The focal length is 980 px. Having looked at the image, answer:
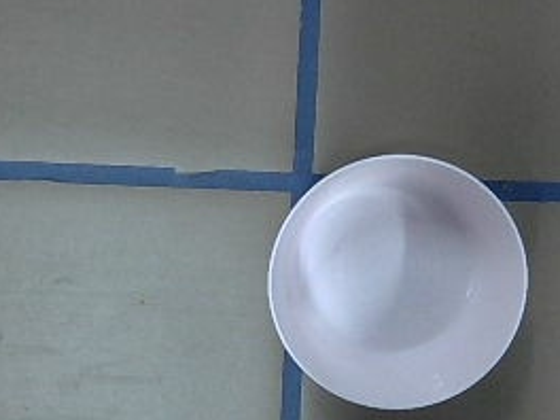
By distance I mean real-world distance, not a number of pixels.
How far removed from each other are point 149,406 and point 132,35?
0.19 metres

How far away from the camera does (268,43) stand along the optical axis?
0.48 m

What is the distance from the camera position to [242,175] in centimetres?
49.1

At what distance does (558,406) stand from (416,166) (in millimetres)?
148

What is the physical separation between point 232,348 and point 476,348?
0.402 feet

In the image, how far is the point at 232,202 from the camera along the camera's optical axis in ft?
1.62

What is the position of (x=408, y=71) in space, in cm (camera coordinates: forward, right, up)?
(48.5, 6.3, 6.8)

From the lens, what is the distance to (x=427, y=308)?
0.49 m

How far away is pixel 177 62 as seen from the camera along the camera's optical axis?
0.49m

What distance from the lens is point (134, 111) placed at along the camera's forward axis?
19.24 inches

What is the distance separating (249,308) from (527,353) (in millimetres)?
144

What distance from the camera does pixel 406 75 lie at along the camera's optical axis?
0.48m

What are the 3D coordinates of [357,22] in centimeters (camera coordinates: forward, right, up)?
(48.3, 3.8, 9.1)

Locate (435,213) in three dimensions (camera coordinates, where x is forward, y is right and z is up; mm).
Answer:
(485, 77, -2)

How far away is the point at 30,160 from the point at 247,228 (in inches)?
4.47

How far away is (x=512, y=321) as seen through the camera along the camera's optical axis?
0.46 m

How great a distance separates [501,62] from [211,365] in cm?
21.0

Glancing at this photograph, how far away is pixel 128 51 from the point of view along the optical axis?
486 mm
